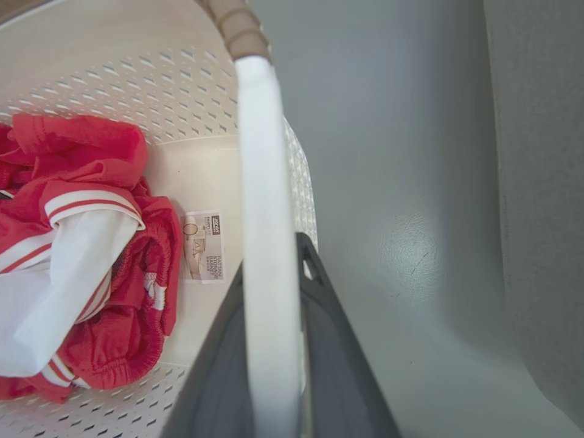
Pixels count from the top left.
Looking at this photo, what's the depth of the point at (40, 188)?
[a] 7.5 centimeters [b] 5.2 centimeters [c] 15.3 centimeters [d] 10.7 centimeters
c
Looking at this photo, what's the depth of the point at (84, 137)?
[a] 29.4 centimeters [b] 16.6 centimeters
b
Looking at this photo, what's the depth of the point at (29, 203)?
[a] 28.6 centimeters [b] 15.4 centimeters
b
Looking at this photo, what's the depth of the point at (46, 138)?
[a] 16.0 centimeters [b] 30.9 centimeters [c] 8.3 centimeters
a
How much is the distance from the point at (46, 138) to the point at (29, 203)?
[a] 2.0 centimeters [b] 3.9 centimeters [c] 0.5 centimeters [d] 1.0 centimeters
b
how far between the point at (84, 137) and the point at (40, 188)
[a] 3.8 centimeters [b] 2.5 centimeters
a
